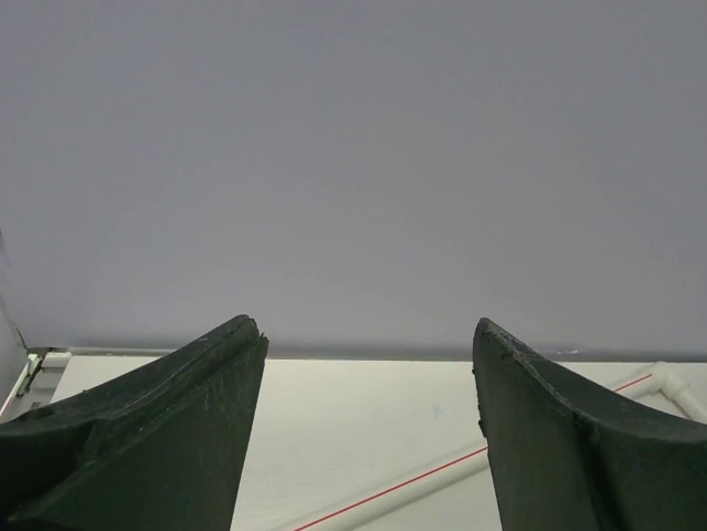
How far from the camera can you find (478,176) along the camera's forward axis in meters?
0.463

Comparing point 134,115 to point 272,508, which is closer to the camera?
point 134,115

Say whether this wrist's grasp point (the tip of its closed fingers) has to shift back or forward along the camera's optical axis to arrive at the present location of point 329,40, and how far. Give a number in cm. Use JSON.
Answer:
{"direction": "forward", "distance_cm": 22.6}

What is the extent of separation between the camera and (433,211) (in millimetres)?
489

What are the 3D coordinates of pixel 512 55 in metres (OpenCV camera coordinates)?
(0.131, -0.172, 0.387)

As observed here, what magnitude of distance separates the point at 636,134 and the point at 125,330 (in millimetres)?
594

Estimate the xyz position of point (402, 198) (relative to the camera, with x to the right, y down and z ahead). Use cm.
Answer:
(4.9, -6.6, 47.6)

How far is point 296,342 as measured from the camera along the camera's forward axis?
24.09 inches

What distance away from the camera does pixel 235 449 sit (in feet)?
0.405

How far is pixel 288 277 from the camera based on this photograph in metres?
0.539

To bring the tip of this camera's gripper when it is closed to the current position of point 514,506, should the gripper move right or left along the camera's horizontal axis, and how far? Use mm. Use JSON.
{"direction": "right", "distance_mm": 29}

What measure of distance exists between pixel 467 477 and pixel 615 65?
0.432 m

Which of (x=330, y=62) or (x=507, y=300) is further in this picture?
(x=507, y=300)

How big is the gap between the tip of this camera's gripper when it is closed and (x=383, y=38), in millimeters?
300

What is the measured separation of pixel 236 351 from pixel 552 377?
76 mm

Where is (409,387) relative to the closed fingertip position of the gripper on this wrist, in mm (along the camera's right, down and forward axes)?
(67, 135, 449)

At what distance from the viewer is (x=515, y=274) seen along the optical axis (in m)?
0.554

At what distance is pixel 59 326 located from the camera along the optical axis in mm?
574

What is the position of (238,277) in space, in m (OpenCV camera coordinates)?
(-0.126, 0.013, 0.536)

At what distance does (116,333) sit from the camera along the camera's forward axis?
1.923 ft

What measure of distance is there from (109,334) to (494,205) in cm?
47.0

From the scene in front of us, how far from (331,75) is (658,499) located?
15.45 inches

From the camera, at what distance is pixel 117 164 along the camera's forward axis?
0.440 meters

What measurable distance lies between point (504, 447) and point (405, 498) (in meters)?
0.429

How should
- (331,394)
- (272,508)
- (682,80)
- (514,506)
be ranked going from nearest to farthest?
(514,506), (682,80), (272,508), (331,394)

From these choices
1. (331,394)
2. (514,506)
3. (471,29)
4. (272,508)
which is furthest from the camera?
(331,394)

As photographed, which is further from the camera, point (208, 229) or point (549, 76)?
point (208, 229)
